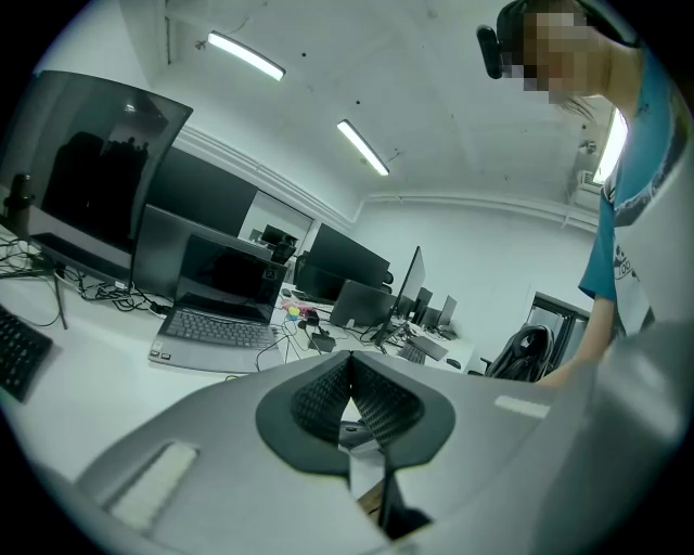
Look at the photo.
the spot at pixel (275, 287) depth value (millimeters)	509
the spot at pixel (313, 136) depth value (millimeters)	2610
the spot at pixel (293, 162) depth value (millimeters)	2623
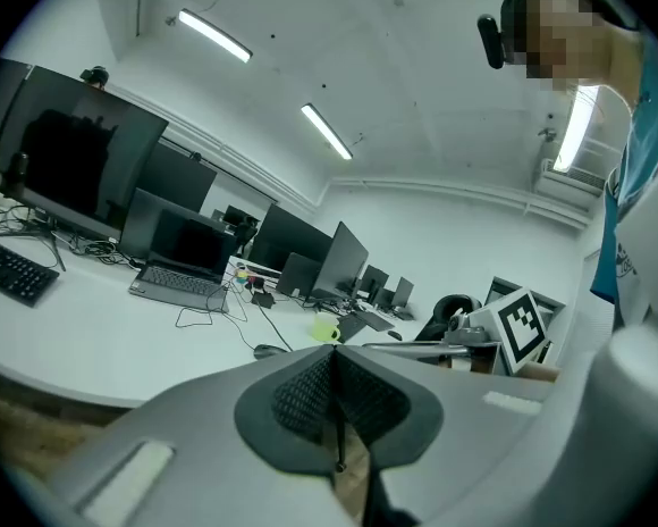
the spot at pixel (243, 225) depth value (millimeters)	2617
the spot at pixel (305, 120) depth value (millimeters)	2657
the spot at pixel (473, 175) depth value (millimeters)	2157
